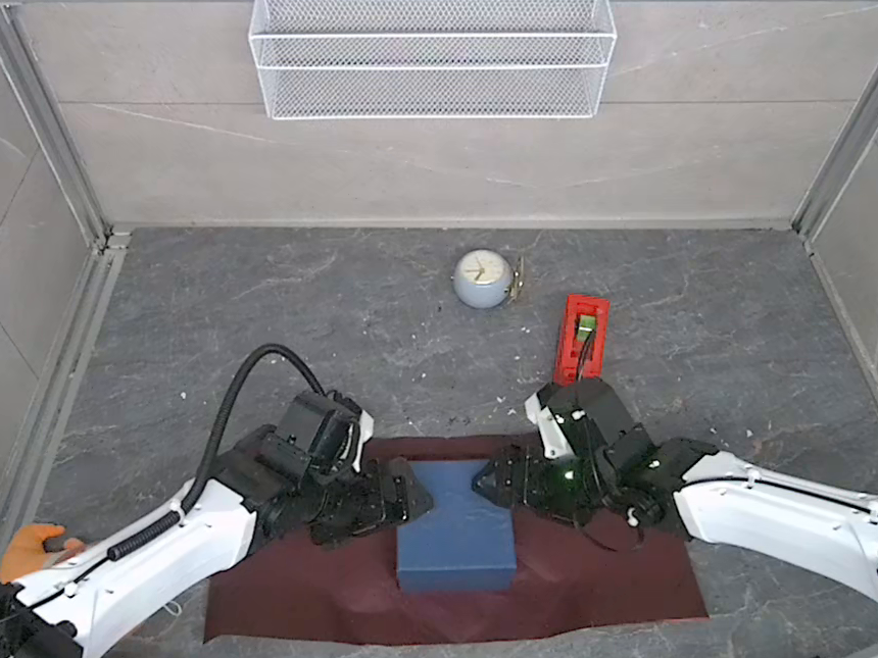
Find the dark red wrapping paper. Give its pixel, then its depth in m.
(499, 451), 0.799 m
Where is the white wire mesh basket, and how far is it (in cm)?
(306, 62), 95.2 cm
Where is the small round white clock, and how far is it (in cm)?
(482, 277), 111.0 cm
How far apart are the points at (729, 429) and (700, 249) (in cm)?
33.3
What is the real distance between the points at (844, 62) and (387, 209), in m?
0.704
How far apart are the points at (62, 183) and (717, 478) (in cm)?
101.8
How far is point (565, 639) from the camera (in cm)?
82.3
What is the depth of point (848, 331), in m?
1.161
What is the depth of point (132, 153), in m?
1.158
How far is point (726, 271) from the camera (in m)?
1.180
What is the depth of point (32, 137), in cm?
107.7
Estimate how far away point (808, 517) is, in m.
0.528
